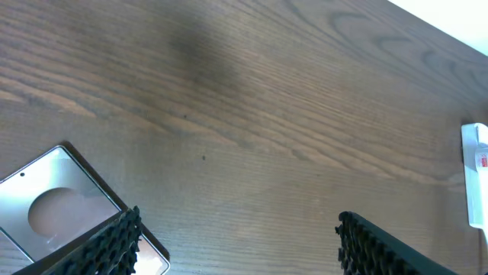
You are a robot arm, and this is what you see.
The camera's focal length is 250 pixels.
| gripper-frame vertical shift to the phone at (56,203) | 0.081 m down. |
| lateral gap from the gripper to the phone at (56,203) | 0.174 m to the left. |
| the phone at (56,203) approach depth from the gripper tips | 0.105 m. |
